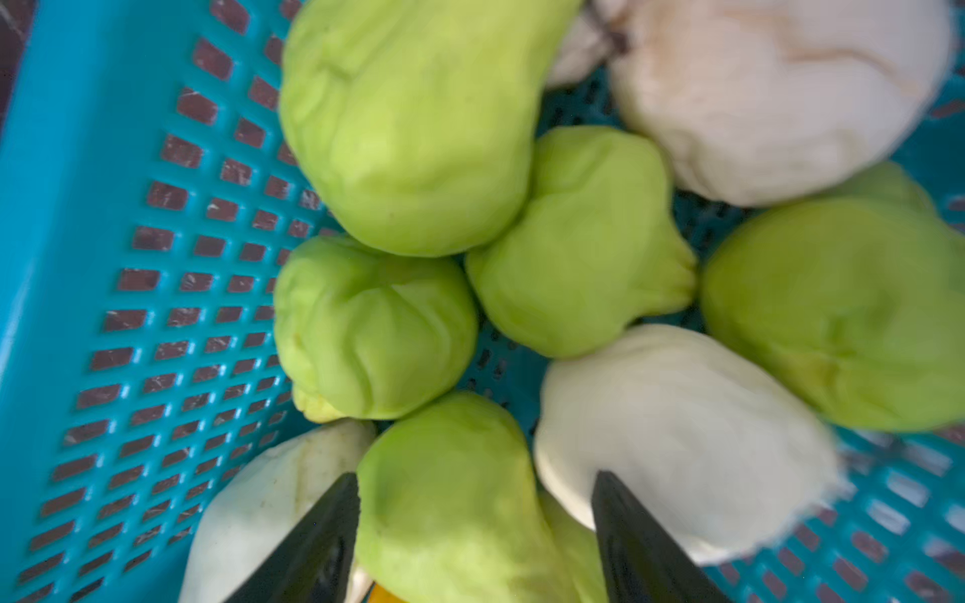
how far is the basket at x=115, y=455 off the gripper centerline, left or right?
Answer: Roughly 11 cm to the left for the basket at x=115, y=455.
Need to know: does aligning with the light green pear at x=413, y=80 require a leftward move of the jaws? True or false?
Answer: true
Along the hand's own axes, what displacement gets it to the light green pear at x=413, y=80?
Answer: Using the gripper's own axes, the move from the fingertips to the light green pear at x=413, y=80 is 1 cm to the left, 9 cm up and 2 cm forward.
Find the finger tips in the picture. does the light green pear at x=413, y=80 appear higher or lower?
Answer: In the picture, the light green pear at x=413, y=80 appears higher than the finger tips.
